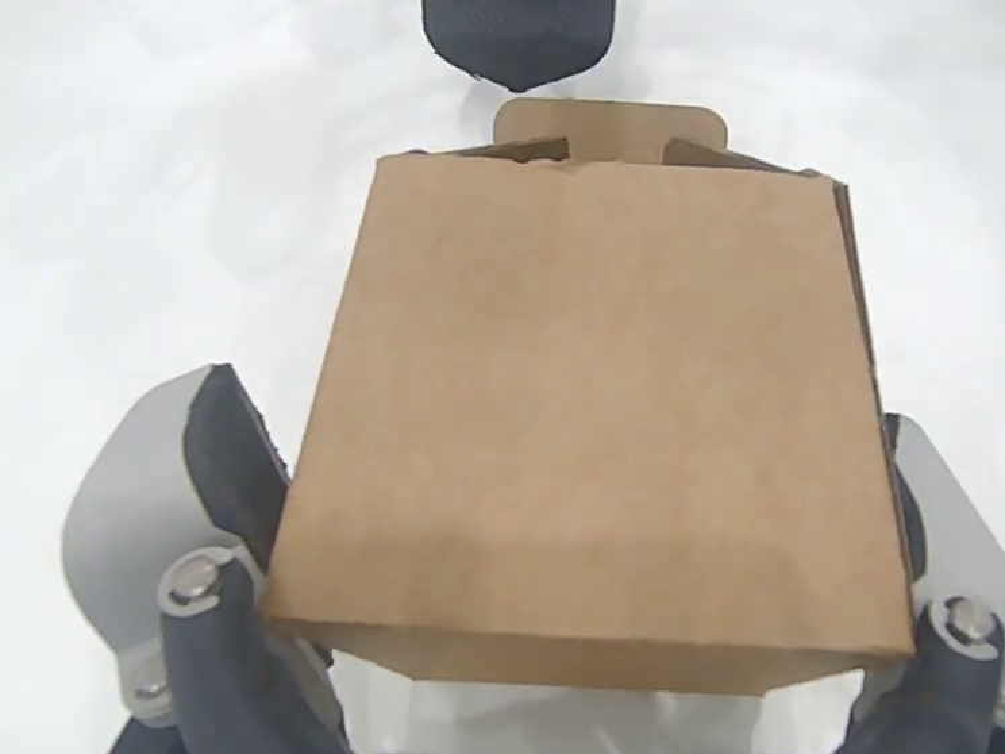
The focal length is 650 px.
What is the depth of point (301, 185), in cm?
22.3
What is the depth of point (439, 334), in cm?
9.7
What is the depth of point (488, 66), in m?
0.203
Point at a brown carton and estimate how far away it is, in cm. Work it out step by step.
Pixel: (597, 339)
Opposite edges: (318, 380), (881, 409)
Size in pixels = sqrt((881 - 318)^2 + (409 - 380)^2) = 564 px
Real size: about 8.4 cm
Depth = focal length * real size / size in pixels = 650 * 8.4 / 564 = 9.7 cm
